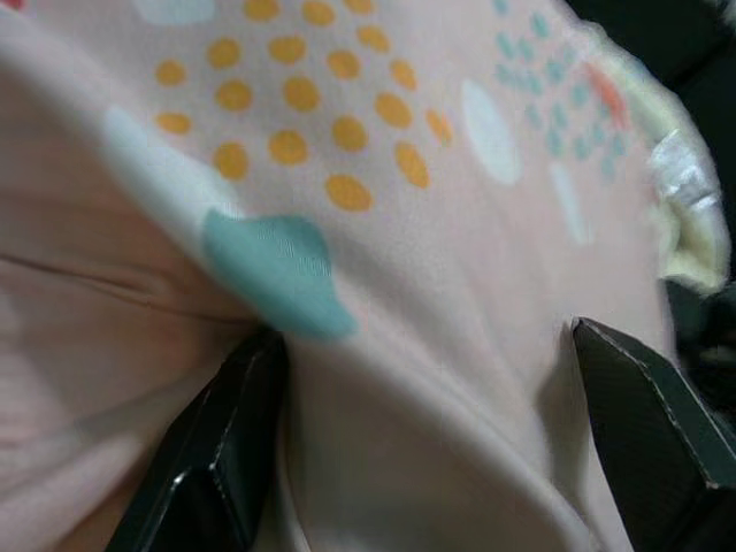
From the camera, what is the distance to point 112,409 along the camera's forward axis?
82 millimetres

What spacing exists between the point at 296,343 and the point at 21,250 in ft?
0.17

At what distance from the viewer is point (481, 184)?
10.3 cm

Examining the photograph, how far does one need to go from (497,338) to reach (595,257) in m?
0.06

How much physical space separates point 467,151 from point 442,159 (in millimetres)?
12

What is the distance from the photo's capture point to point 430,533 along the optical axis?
86 mm

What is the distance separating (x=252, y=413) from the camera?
7.9 centimetres

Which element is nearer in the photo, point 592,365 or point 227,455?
point 227,455

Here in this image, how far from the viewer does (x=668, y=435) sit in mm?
72

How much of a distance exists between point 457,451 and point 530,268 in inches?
2.05

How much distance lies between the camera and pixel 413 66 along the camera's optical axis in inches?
3.82

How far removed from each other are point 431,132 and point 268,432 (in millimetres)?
66

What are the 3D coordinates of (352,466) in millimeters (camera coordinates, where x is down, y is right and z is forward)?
(34, -4, 85)

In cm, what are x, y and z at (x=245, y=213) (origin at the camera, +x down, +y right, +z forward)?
(-1.0, -2.0, 7.4)

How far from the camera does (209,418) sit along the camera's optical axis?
2.86 inches

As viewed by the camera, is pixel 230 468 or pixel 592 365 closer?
pixel 230 468

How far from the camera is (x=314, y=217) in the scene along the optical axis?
0.08 metres

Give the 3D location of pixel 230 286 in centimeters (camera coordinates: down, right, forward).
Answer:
(0.2, -2.2, 7.4)

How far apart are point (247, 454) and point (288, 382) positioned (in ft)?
0.05

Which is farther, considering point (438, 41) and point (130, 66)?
point (438, 41)

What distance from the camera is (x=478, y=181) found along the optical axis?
0.337ft
